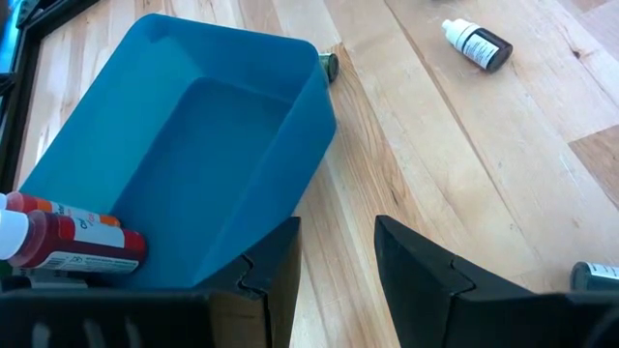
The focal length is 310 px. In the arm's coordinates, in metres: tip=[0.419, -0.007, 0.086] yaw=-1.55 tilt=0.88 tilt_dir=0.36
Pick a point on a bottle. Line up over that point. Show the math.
Bottle: pixel (50, 241)
Where the gripper would land: (385, 271)
Gap right in the picture ≈ -0.186 m
Gap up in the picture ≈ 0.017 m
Picture right, in the arm's axes = (cos(yaw), sin(yaw)) = (cos(-1.55), sin(-1.55)) = (0.021, -1.000)
Picture up, in the arm's axes = (-sin(yaw), cos(yaw)) = (1.000, 0.021)
Move = gap right × picture right + gap up × picture up = -0.186 × (0.021, -1.000) + 0.017 × (1.000, 0.021) = (0.013, 0.186) m
Target = tip + move = (0.419, -0.007) + (0.013, 0.186) = (0.432, 0.179) m
Length of the move = √(0.013² + 0.186²) = 0.186 m
Lined up to begin with (within 0.02 m)? 0.186 ≥ 0.02, so no
